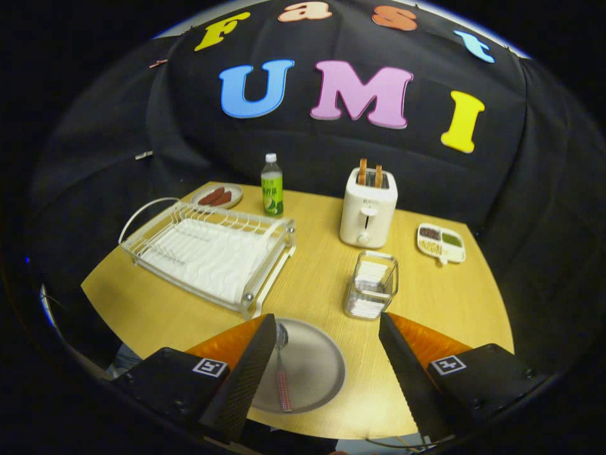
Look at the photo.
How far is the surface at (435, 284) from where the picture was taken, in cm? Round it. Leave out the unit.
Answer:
38
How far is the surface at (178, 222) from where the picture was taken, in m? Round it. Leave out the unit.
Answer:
0.59
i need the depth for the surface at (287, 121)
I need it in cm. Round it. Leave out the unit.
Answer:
68
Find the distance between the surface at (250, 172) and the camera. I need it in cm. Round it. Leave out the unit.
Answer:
84
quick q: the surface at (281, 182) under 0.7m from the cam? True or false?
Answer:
true
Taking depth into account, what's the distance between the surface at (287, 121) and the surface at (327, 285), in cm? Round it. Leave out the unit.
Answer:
66
